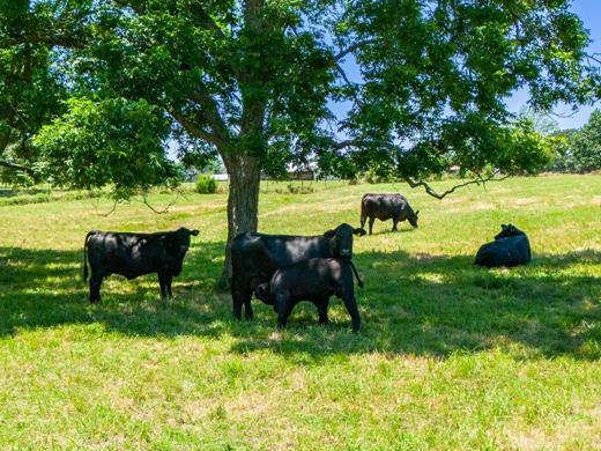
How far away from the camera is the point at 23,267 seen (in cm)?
1731

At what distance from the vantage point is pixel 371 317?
34.1 feet

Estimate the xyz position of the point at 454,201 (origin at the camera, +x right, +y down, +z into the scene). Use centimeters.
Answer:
(892, -137, 3601)

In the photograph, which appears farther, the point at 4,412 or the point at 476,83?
the point at 476,83

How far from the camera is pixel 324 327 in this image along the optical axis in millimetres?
9671

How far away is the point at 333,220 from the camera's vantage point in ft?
95.2

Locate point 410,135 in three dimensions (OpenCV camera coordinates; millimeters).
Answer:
(2259, -1835, 12721)

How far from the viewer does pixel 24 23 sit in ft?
42.4

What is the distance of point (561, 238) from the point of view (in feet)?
65.4

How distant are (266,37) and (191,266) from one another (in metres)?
7.86

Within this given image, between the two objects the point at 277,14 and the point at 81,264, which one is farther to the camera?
the point at 81,264

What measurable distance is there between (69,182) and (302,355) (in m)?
9.62

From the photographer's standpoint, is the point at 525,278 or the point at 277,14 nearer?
the point at 277,14

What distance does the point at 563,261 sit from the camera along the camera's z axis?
1575cm

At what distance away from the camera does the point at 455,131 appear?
40.8 ft

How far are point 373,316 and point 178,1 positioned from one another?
7453 millimetres

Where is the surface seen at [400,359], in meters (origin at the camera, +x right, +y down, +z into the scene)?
(1.27, 1.70, 7.93)

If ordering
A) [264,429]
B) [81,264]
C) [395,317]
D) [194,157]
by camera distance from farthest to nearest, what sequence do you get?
[81,264], [194,157], [395,317], [264,429]

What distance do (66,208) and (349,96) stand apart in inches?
1271

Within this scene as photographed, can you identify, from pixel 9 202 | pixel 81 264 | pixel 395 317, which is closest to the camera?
pixel 395 317

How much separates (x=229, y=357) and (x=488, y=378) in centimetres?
321

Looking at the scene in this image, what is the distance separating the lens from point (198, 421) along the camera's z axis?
20.0 ft

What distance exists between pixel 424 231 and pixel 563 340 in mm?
14857
